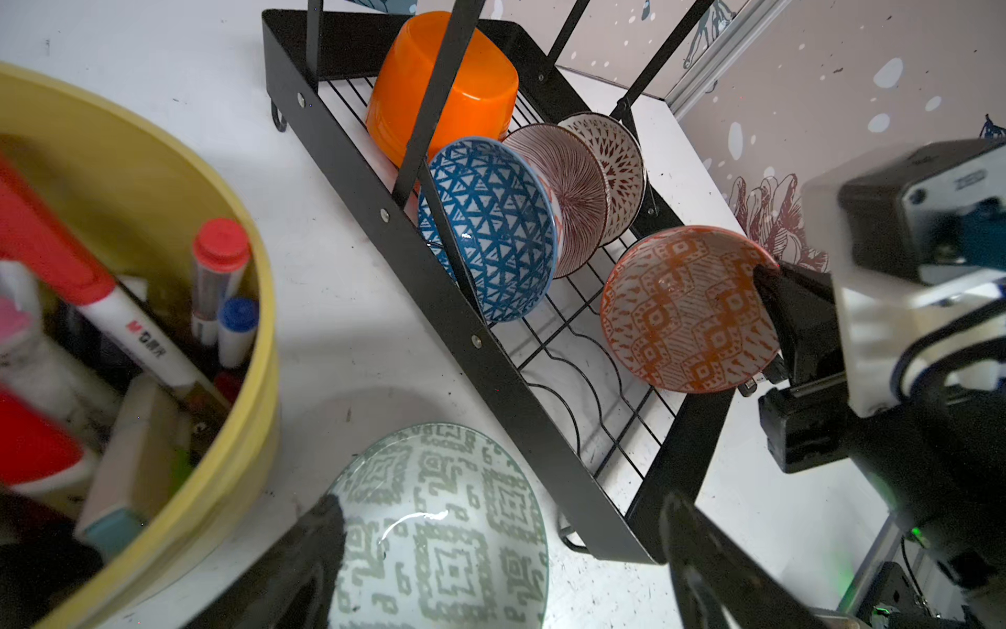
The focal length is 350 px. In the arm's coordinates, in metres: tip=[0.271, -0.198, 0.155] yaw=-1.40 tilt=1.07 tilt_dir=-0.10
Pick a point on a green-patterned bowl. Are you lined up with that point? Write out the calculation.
Green-patterned bowl: at (436, 577)
Going straight down, the gripper lands at: (388, 524)
Offset right in the picture ≈ 0.029 m
Offset up in the picture ≈ -0.023 m
Picture right, in the arm's axes = (cos(yaw), sin(yaw)) = (cos(-1.40), sin(-1.40)) = (0.170, -0.985)
Picture up, in the arm's axes = (-sin(yaw), cos(yaw)) = (0.985, 0.170)
Move = offset right · picture right + offset up · picture up = 0.029 · (0.170, -0.985) + (-0.023) · (0.985, 0.170) = (-0.018, -0.032) m
Target = tip + move = (0.271, -0.198) + (-0.018, -0.032) = (0.253, -0.230) m
Length of the move = √((-0.018)² + (-0.032)²) = 0.037 m
Lined up (within 0.02 m)? 0.037 ≥ 0.02, so no
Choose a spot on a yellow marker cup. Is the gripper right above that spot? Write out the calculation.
Yellow marker cup: at (229, 436)
Going straight down, the gripper lands at: (388, 524)
Offset right in the picture ≈ -0.062 m
Offset up in the picture ≈ 0.011 m
Picture right, in the arm's axes = (cos(yaw), sin(yaw)) = (cos(-1.40), sin(-1.40)) = (0.170, -0.985)
Picture up, in the arm's axes = (-sin(yaw), cos(yaw)) = (0.985, 0.170)
Move = offset right · picture right + offset up · picture up = -0.062 · (0.170, -0.985) + 0.011 · (0.985, 0.170) = (0.000, 0.063) m
Target = tip + move = (0.271, -0.198) + (0.000, 0.063) = (0.271, -0.135) m
Length of the move = √(0.000² + 0.063²) = 0.063 m
Lined up (within 0.02 m)? 0.063 ≥ 0.02, so no
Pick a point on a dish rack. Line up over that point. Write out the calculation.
Dish rack: at (506, 381)
Going straight down, the gripper lands at: (388, 524)
Offset right in the picture ≈ 0.047 m
Offset up in the picture ≈ 0.068 m
Picture right, in the arm's axes = (cos(yaw), sin(yaw)) = (cos(-1.40), sin(-1.40)) = (0.170, -0.985)
Picture up, in the arm's axes = (-sin(yaw), cos(yaw)) = (0.985, 0.170)
Move = offset right · picture right + offset up · picture up = 0.047 · (0.170, -0.985) + 0.068 · (0.985, 0.170) = (0.075, -0.035) m
Target = tip + move = (0.271, -0.198) + (0.075, -0.035) = (0.346, -0.233) m
Length of the move = √(0.075² + (-0.035)²) = 0.083 m
Already lined up (within 0.02 m)? 0.083 ≥ 0.02, so no
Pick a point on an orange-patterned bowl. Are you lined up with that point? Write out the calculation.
Orange-patterned bowl: at (687, 315)
Going straight down, the gripper lands at: (388, 524)
Offset right in the picture ≈ 0.201 m
Offset up in the picture ≈ 0.136 m
Picture right, in the arm's axes = (cos(yaw), sin(yaw)) = (cos(-1.40), sin(-1.40)) = (0.170, -0.985)
Picture up, in the arm's axes = (-sin(yaw), cos(yaw)) = (0.985, 0.170)
Move = offset right · picture right + offset up · picture up = 0.201 · (0.170, -0.985) + 0.136 · (0.985, 0.170) = (0.168, -0.175) m
Target = tip + move = (0.271, -0.198) + (0.168, -0.175) = (0.439, -0.373) m
Length of the move = √(0.168² + (-0.175)²) = 0.243 m
Lined up (within 0.02 m)? 0.243 ≥ 0.02, so no
